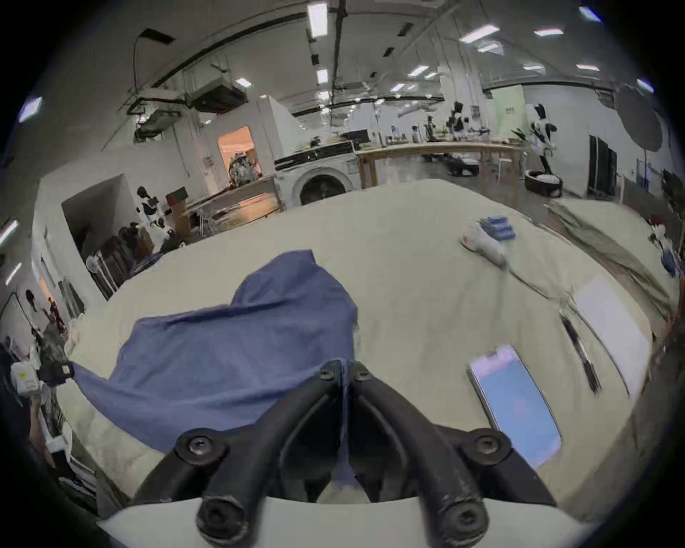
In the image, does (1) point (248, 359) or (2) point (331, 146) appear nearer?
(1) point (248, 359)

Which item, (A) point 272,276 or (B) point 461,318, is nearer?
(B) point 461,318

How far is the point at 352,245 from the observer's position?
1.657 feet

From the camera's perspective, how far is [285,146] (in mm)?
5461

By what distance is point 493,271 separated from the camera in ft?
1.027

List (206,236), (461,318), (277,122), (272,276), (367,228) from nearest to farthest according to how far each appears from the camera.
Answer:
(461,318), (272,276), (367,228), (206,236), (277,122)

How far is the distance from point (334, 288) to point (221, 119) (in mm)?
7223

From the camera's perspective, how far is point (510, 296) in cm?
25.7

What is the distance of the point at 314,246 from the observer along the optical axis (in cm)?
54.8

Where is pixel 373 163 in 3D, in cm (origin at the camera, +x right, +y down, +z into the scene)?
(23.6, -83.4, 137.7)

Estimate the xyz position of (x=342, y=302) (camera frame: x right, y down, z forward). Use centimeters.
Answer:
(0.0, 4.5, 32.3)

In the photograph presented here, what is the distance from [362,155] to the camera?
129.1 centimetres

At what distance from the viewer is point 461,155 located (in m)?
3.219

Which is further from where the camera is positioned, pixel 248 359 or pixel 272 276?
pixel 272 276

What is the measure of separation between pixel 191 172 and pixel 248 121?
2.288 metres

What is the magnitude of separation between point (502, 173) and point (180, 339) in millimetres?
4713

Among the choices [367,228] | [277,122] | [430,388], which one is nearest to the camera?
[430,388]

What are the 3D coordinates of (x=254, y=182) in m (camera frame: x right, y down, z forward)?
(-0.677, -0.704, 1.364)

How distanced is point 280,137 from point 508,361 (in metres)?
6.838

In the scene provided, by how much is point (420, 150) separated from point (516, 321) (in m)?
1.477

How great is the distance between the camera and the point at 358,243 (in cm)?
50.6

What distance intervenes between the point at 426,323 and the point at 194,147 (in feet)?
22.659

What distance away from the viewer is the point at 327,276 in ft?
1.319
